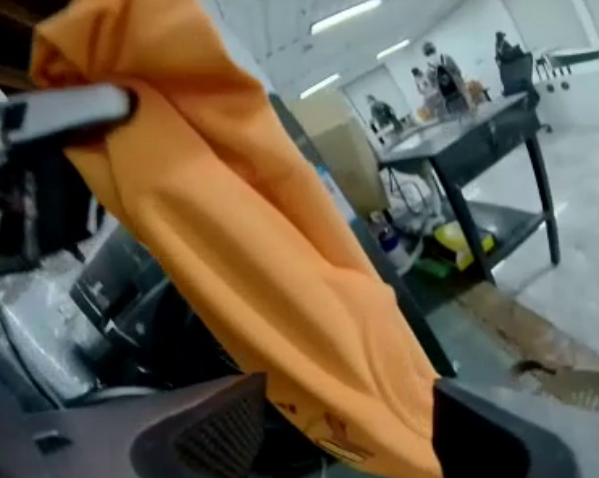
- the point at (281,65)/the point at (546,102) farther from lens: The point at (281,65)
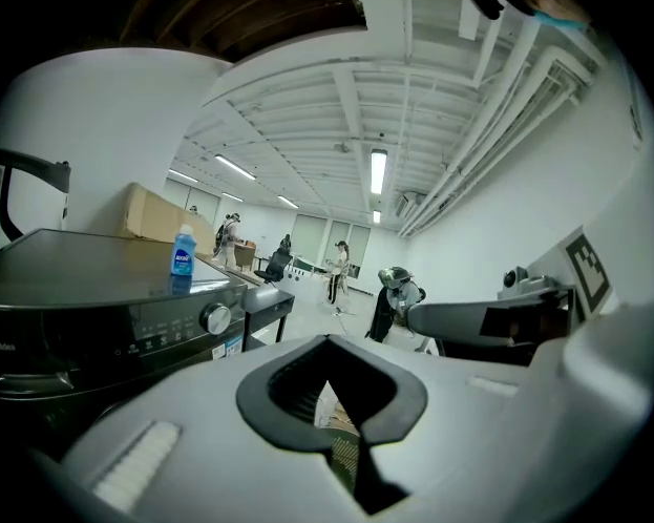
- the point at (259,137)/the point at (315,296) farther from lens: The point at (315,296)
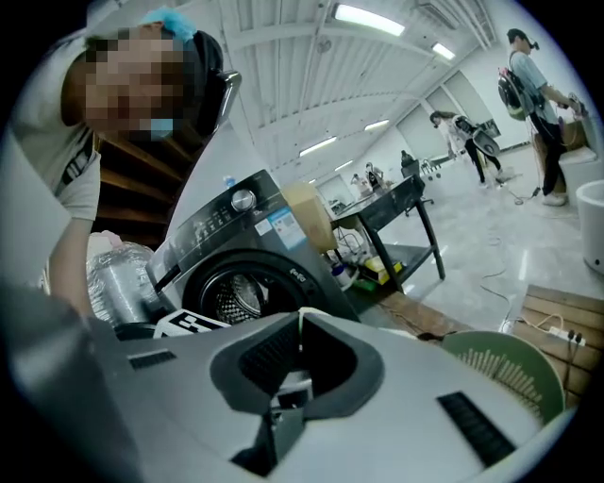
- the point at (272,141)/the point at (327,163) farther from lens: The point at (327,163)
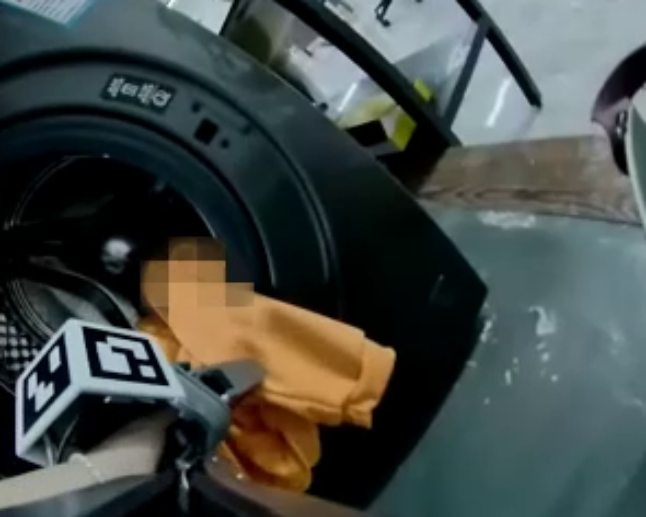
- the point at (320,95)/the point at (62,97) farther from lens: The point at (320,95)
